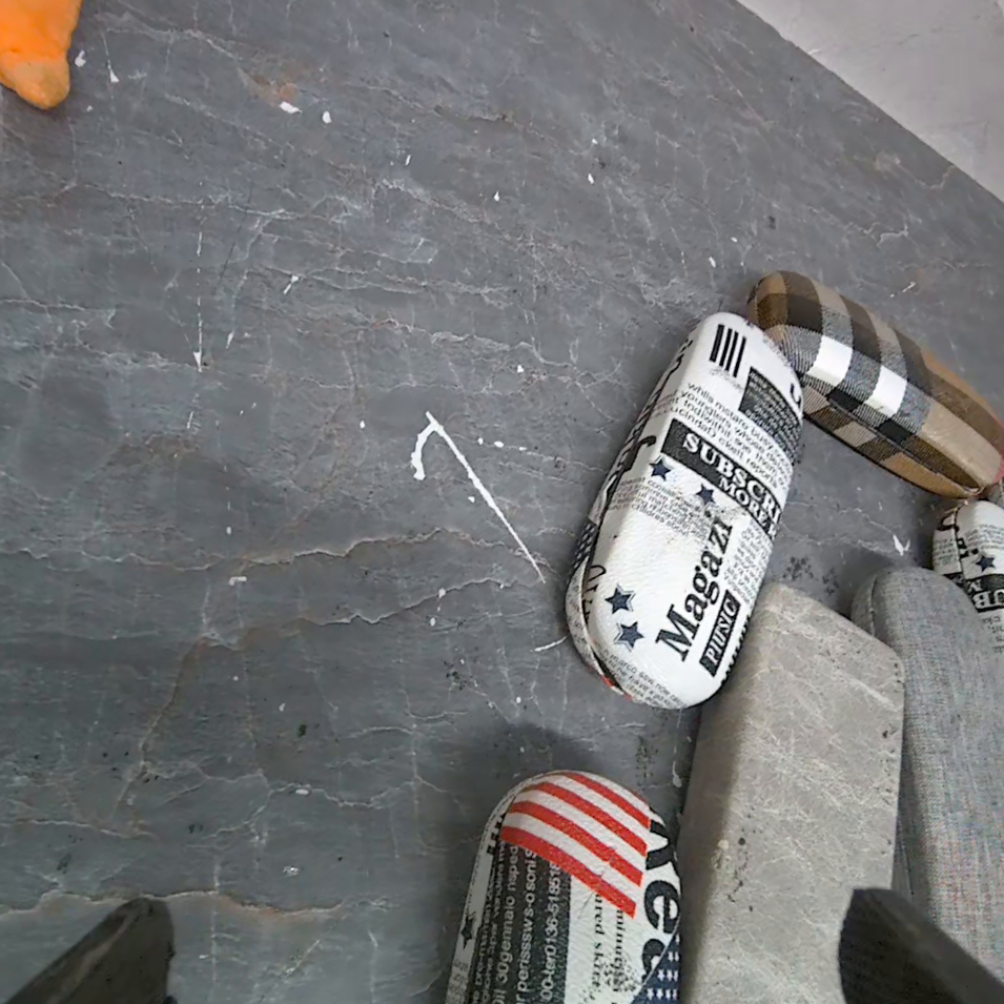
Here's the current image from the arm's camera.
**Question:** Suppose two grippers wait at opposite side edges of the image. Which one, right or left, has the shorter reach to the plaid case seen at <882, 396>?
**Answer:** right

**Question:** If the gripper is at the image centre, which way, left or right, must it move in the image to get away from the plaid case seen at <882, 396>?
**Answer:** left

